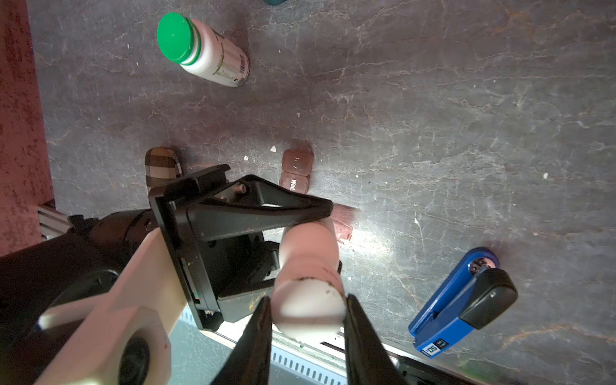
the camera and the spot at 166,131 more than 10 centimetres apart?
yes

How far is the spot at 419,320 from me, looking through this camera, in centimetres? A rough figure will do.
The depth is 31 centimetres.

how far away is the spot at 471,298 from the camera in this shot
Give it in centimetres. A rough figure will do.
Around 24 centimetres.

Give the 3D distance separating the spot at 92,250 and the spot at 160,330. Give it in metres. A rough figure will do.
Just about 0.11 metres.

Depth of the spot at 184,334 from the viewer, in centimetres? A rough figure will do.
Estimated at 46 centimetres.

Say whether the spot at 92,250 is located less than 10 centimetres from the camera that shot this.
no

